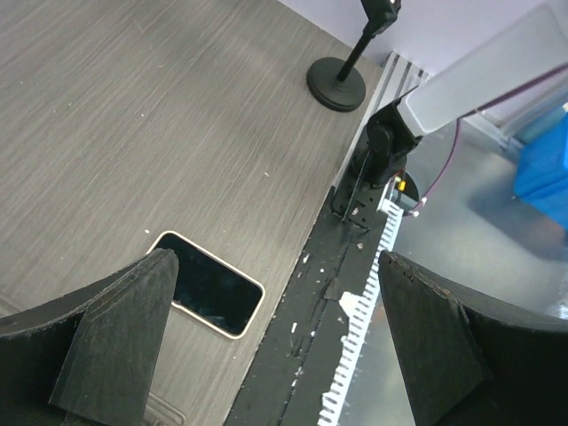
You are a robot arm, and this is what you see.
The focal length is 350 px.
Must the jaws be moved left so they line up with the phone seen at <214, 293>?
Yes.
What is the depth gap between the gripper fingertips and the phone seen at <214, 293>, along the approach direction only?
11.6 cm in the pointing direction.
